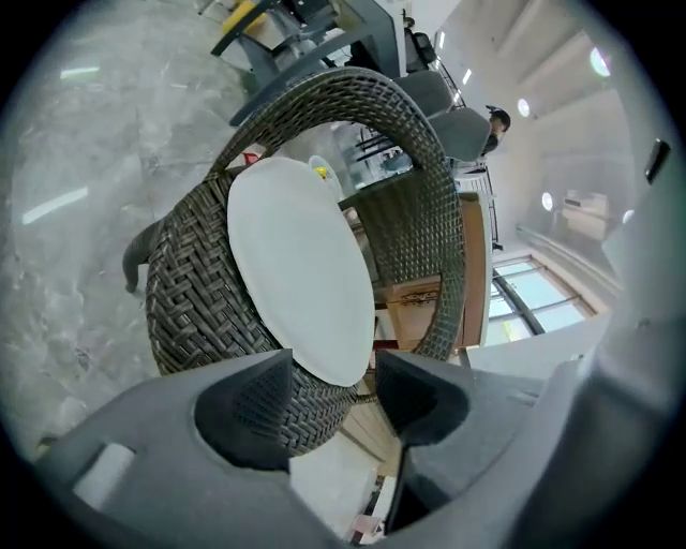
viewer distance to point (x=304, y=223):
21 centimeters
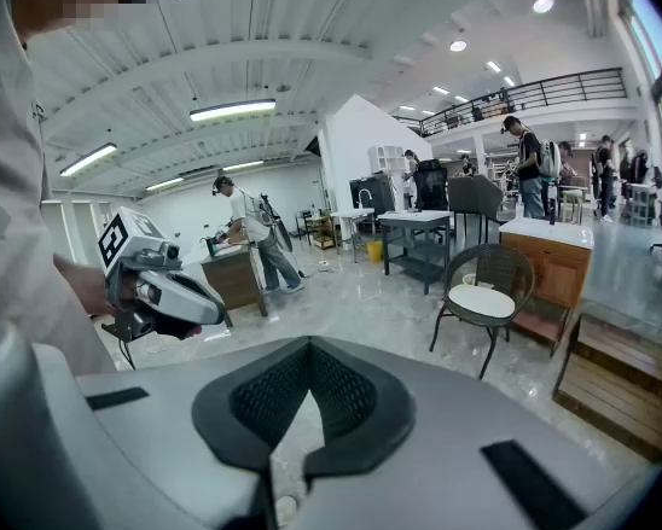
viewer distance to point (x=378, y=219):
210 centimeters
